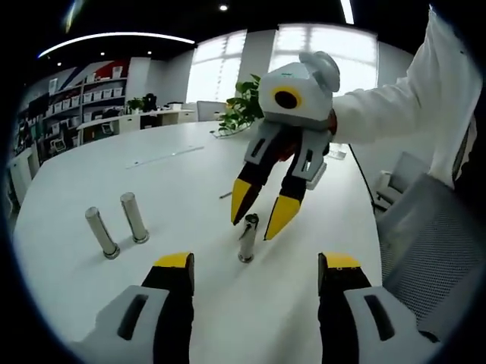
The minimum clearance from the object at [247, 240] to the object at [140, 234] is 119 millimetres.
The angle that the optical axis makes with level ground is 27 deg.
